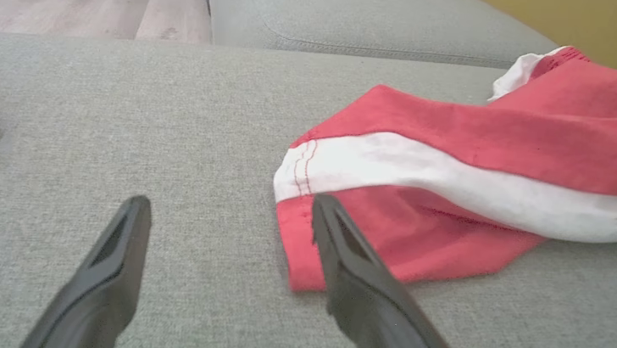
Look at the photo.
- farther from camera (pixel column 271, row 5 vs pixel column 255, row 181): Pixel column 271, row 5.
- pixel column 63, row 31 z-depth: 50.5 in.
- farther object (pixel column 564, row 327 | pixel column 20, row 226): Pixel column 564, row 327.
